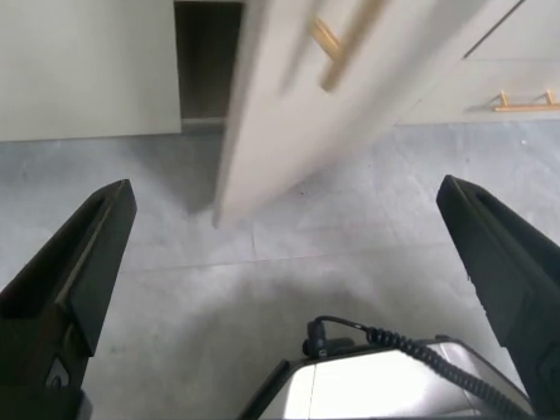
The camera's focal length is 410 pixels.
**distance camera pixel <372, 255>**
84.7 cm

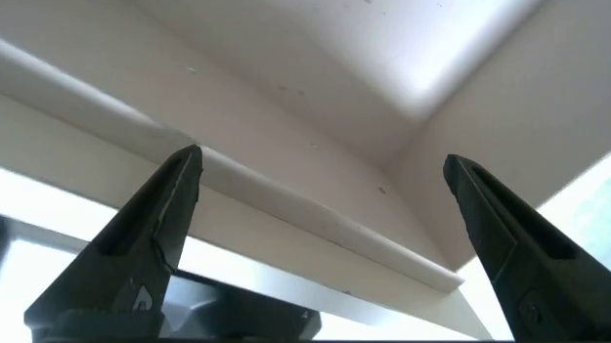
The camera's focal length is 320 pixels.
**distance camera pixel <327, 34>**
25.9 cm

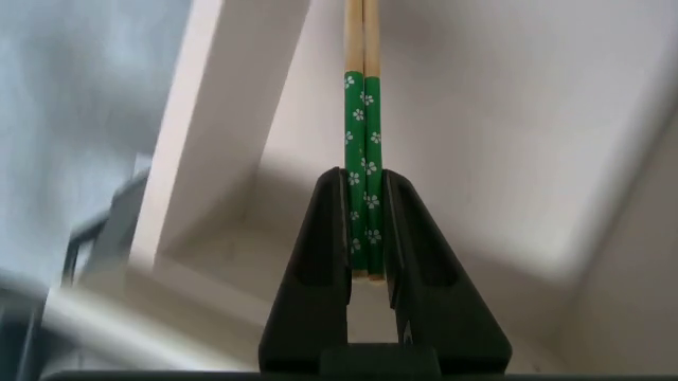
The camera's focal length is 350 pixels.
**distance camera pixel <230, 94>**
24.3 cm

